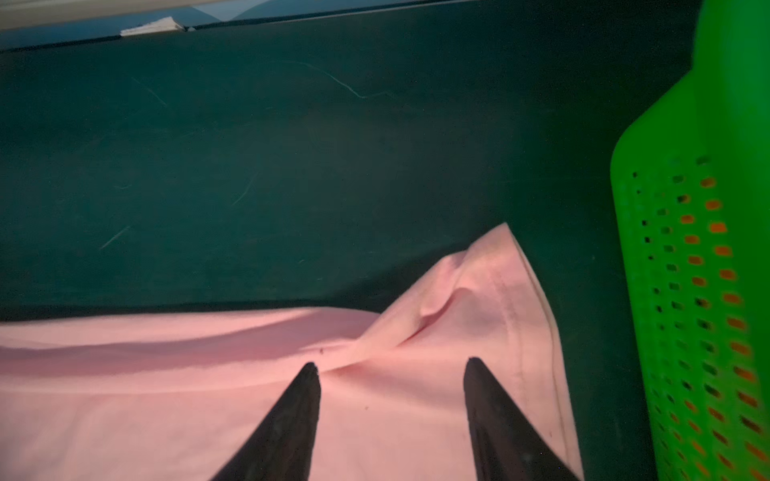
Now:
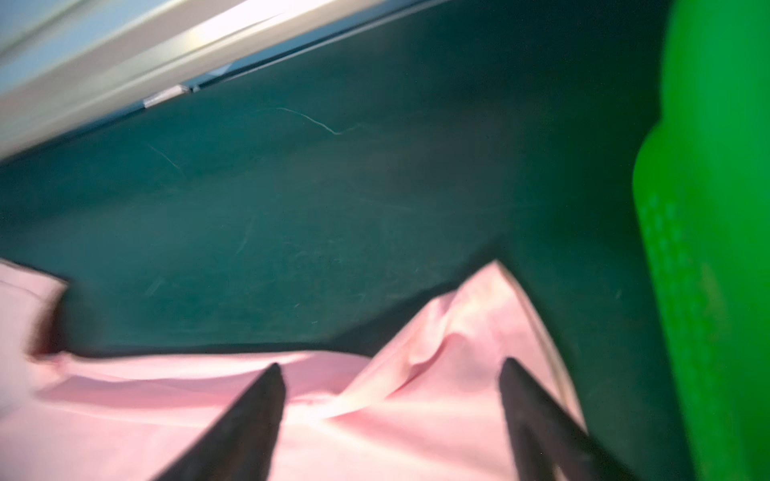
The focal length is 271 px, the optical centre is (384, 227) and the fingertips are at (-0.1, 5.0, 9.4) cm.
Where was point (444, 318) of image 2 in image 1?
[455, 273]
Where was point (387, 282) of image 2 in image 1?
[399, 241]
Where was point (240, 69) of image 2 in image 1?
[249, 20]
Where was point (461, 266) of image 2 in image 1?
[470, 229]
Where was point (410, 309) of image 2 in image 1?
[421, 266]
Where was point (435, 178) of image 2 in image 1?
[452, 150]
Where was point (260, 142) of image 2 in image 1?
[275, 93]
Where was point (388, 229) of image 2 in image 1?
[404, 192]
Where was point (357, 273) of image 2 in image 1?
[369, 231]
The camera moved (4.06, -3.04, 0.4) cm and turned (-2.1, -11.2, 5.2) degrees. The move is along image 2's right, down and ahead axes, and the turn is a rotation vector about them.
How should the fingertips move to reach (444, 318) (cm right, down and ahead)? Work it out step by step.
Same point in image 1: (455, 273)
Lens distortion: small
Without the rotation = (455, 273) rotated by (2.1, 11.2, -5.2) degrees = (519, 256)
Parallax in x = 519 − 444 = 75 px
Pixels from centre = 519 − 384 = 135 px
Depth = (focal length × move right − pixels from centre × move ahead) ÷ parallax = (271 × 4.06 − 135 × 0.4) ÷ 75 = (1100.26 − 54) ÷ 75 = 1046.26 ÷ 75 = 14.0 cm
Right of the camera ≈ 3.1 cm
Down from the camera ≈ 4.4 cm
Offset = (right, down, depth) − fingertips = (3.1, 4.4, 14.0) − (-0.1, 5.0, 9.4) = (3.2, -0.6, 4.6) cm
Between the fingers? no
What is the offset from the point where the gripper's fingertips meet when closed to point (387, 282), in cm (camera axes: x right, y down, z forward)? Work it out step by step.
Same point in image 1: (399, 241)
Lens distortion: small
Without the rotation = (399, 241) rotated by (2.1, 11.2, -5.2) degrees = (454, 227)
Parallax in x = 454 − 387 = 67 px
Pixels from centre = 454 − 384 = 70 px
Depth = (focal length × move right − pixels from centre × move ahead) ÷ parallax = (271 × 4.06 − 70 × 0.4) ÷ 67 = (1100.26 − 28) ÷ 67 = 1072.26 ÷ 67 = 16.0 cm
Right of the camera ≈ 0.1 cm
Down from the camera ≈ 3.1 cm
Offset = (right, down, depth) − fingertips = (0.1, 3.1, 16.0) − (-0.1, 5.0, 9.4) = (0.2, -1.9, 6.6) cm
Between the fingers? no
